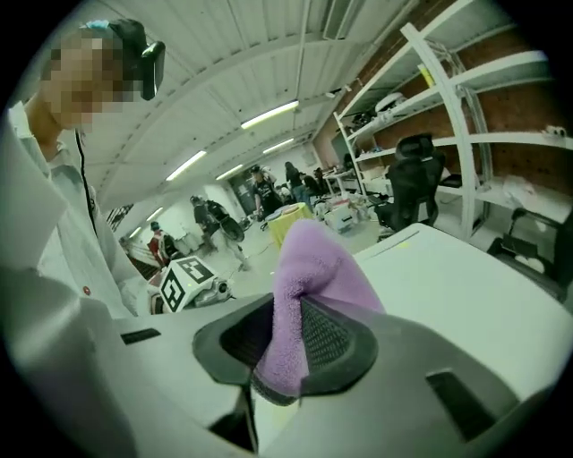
range to pixel (275, 148) (centimeters):
456
pixel (269, 151) camera range (centimeters):
461
true distance pixel (393, 134) to pixel (293, 144) (centimeters):
369
pixel (335, 106) z distance from camera (centimeters):
275
pixel (358, 209) z distance from camera (centimeters):
224
straight-line distance pixel (269, 151) to pixel (275, 148) (centimeters):
27
